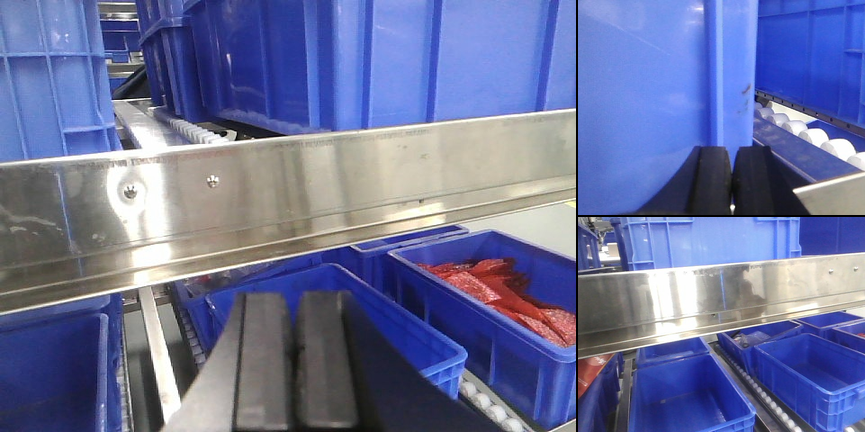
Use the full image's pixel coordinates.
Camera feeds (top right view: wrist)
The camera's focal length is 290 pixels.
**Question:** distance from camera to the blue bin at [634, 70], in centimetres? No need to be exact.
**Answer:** About 18 centimetres

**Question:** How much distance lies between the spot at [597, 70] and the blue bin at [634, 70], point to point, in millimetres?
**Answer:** About 20 millimetres

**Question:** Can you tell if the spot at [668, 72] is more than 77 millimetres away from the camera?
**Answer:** Yes

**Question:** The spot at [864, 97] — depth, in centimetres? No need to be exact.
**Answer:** About 32 centimetres

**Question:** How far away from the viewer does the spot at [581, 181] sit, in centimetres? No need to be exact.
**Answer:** About 19 centimetres

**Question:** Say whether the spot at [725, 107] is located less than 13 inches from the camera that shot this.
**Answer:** Yes

